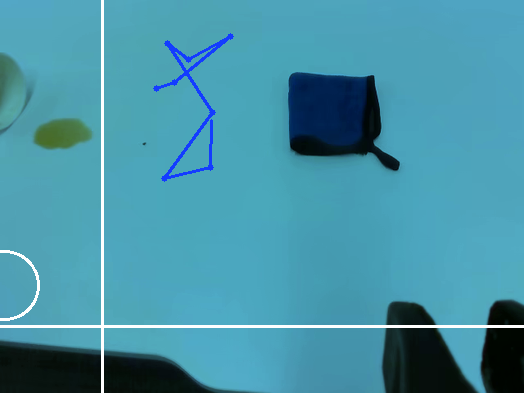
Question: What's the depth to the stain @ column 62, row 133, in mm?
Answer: Approximately 595 millimetres.

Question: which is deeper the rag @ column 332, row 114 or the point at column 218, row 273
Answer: My answer is the rag @ column 332, row 114.

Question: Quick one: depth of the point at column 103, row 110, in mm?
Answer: Roughly 615 millimetres.

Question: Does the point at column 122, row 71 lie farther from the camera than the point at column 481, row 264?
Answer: Yes

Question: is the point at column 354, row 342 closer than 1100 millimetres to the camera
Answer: Yes

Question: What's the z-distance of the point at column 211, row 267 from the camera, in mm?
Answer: Somewhere near 508 millimetres.

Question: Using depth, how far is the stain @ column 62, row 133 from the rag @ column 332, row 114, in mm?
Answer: Around 321 millimetres.

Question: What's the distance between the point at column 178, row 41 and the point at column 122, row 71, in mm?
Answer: approx 88 millimetres

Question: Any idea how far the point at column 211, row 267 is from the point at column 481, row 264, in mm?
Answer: ~275 millimetres

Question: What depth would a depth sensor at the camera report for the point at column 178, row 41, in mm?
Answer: 680 millimetres or so.

